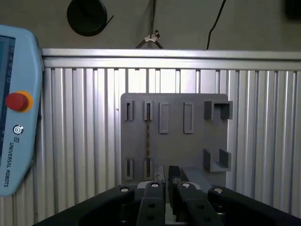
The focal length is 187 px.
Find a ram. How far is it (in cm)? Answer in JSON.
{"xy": [148, 136], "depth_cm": 35.4}
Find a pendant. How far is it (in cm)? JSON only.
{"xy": [14, 118], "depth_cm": 31.8}
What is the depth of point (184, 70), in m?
0.360
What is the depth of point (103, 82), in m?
0.354
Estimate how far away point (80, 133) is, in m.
0.357
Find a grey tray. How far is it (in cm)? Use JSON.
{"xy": [174, 151], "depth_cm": 36.0}
